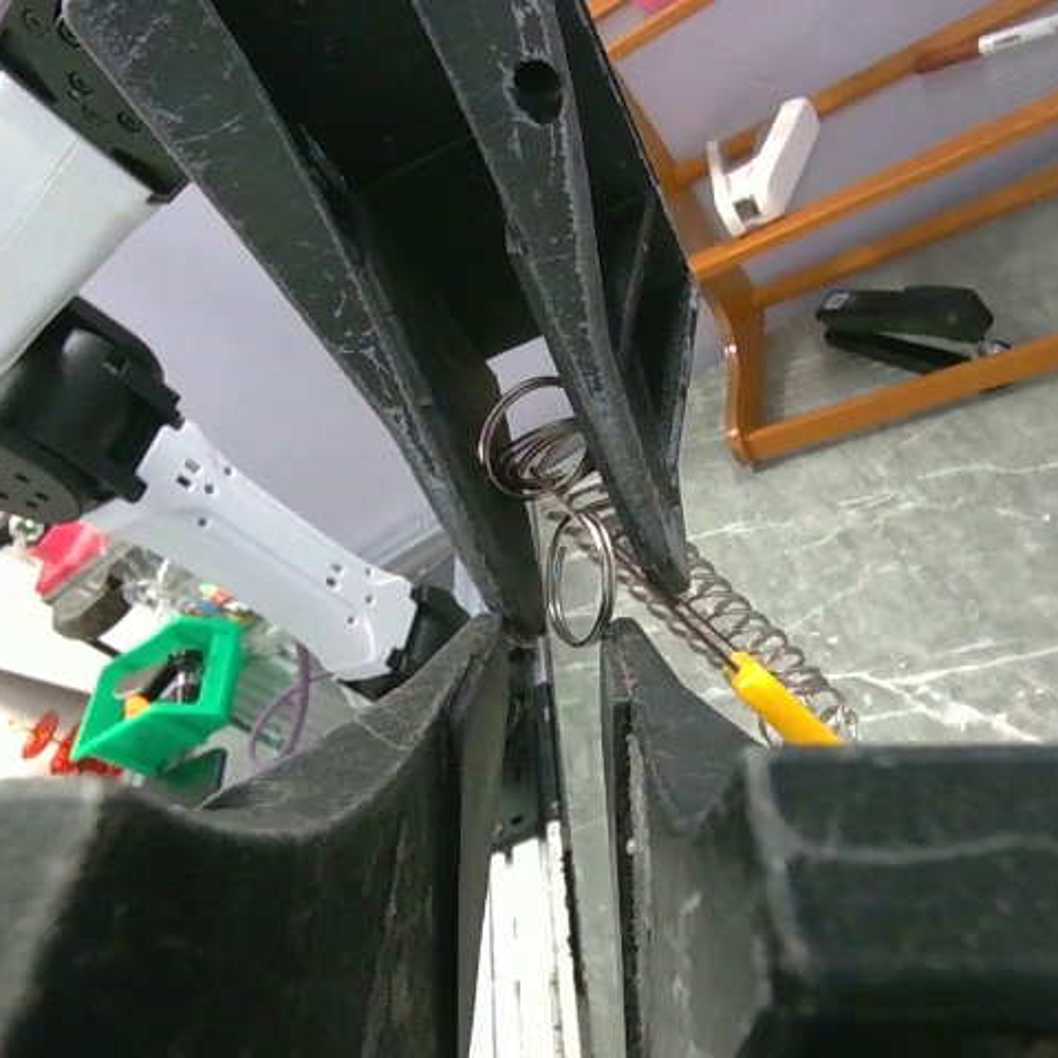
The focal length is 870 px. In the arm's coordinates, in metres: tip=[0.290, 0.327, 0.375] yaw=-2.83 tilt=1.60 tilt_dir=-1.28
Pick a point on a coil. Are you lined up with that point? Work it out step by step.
Coil: pixel (545, 463)
Where the gripper would land if lowered straight down: (1054, 1027)
Offset right in the picture: about 0.003 m
Offset up in the picture: about 0.026 m
Picture right, in the arm's axes = (cos(yaw), sin(yaw)) = (cos(-2.83), sin(-2.83)) = (-0.952, -0.307)
Picture up, in the arm's axes = (-sin(yaw), cos(yaw)) = (0.307, -0.952)
Move = offset right * picture right + offset up * picture up = 0.003 * (-0.952, -0.307) + 0.026 * (0.307, -0.952) = (0.005, -0.026) m
New position = tip + move = (0.290, 0.327) + (0.005, -0.026) = (0.295, 0.301) m
Distance to move = sqrt(0.005^2 + (-0.026)^2) = 0.026 m
Lined up (within 0.02 m)? 0.026 >= 0.02, so no
